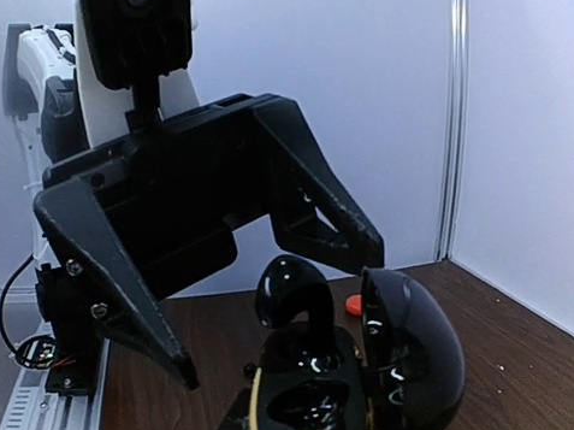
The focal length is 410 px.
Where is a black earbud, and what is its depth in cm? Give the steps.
Position in the image: (293, 288)
Edge pixels: (255, 307), (332, 304)
Apparent size = sqrt((332 - 255)^2 + (307 - 304)^2) = 77 px
Actual size ≈ 1.8 cm
Depth = focal length * actual size / apparent size = 410 * 1.8 / 77 = 9.6 cm
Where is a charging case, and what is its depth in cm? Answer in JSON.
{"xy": [317, 410], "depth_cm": 7.0}
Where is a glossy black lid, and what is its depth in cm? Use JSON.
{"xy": [415, 364], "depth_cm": 7.4}
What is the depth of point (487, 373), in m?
0.488
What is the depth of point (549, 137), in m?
0.634
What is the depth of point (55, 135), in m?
0.238
